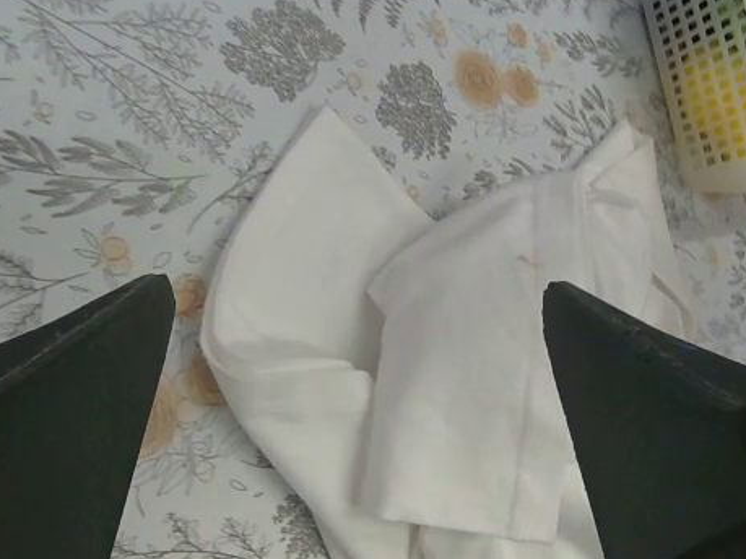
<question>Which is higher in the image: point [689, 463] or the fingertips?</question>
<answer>the fingertips</answer>
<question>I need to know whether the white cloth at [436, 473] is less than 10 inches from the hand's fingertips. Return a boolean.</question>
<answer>true</answer>
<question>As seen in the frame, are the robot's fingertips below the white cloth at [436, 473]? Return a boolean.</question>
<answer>false</answer>
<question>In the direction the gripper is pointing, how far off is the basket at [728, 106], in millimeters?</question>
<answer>282 millimeters</answer>
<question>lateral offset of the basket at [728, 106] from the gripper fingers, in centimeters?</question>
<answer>right: 27.1 centimeters</answer>
